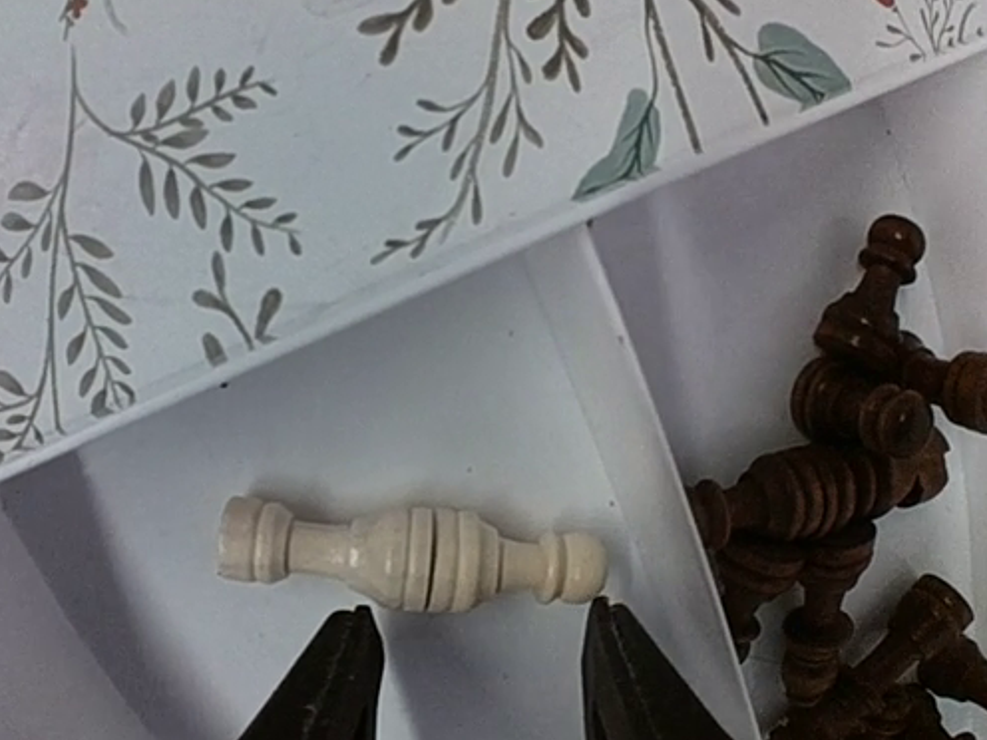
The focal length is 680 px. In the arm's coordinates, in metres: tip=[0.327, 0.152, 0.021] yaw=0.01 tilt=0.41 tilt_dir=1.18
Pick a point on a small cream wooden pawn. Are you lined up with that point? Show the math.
Small cream wooden pawn: pixel (414, 557)
Spot straight below the gripper: (472, 622)
Gap right in the picture ≈ -0.008 m
Gap up in the picture ≈ 0.013 m
Picture right, in the arm's axes = (cos(yaw), sin(yaw)) = (cos(0.01), sin(0.01)) = (1.000, 0.010)
Picture up, in the arm's axes = (-sin(yaw), cos(yaw)) = (-0.010, 1.000)
Move = gap right × picture right + gap up × picture up = -0.008 × (1.000, 0.010) + 0.013 × (-0.010, 1.000) = (-0.008, 0.013) m
New position = tip + move = (0.327, 0.152) + (-0.008, 0.013) = (0.319, 0.165) m
Distance to move = √((-0.008)² + 0.013²) = 0.015 m
Lined up (within 0.02 m)? 0.015 < 0.02, so yes
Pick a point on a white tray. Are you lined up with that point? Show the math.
White tray: pixel (52, 591)
Spot straight below the gripper: (472, 622)
Gap right in the picture ≈ -0.072 m
Gap up in the picture ≈ 0.001 m
Picture right, in the arm's axes = (cos(yaw), sin(yaw)) = (cos(0.01), sin(0.01)) = (1.000, 0.010)
Picture up, in the arm's axes = (-sin(yaw), cos(yaw)) = (-0.010, 1.000)
Move = gap right × picture right + gap up × picture up = -0.072 × (1.000, 0.010) + 0.001 × (-0.010, 1.000) = (-0.072, 0.000) m
New position = tip + move = (0.327, 0.152) + (-0.072, 0.000) = (0.255, 0.152) m
Distance to move = √((-0.072)² + 0.000²) = 0.072 m
Lined up (within 0.02 m)? 0.072 ≥ 0.02, so no
